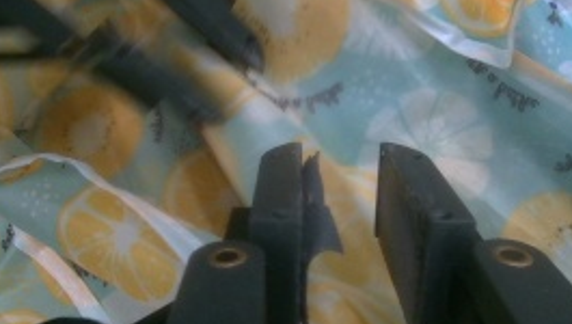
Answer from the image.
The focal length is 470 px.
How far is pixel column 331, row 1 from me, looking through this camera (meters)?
I'd say 0.187 m.

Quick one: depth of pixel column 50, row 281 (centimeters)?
18.1 cm, roughly.

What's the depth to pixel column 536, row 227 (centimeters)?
I'd say 18.2 cm.

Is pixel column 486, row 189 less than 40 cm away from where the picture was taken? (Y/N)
Y

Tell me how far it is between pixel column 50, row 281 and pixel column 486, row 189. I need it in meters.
I'd say 0.172 m.

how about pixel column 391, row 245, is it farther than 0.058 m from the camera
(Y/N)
Y

